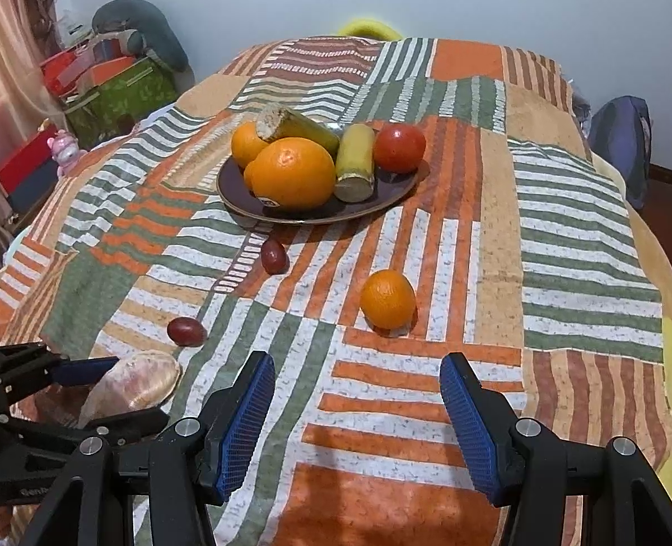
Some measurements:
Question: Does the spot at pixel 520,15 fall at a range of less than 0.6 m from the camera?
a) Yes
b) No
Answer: b

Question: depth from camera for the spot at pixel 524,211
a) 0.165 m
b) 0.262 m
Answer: b

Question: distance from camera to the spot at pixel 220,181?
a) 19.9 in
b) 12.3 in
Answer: b

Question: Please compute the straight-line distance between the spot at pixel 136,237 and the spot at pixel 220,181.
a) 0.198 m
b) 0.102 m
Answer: b

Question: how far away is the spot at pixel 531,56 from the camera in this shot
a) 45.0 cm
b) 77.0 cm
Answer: a

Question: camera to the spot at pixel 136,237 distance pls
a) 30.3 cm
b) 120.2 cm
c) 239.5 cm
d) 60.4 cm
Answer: a

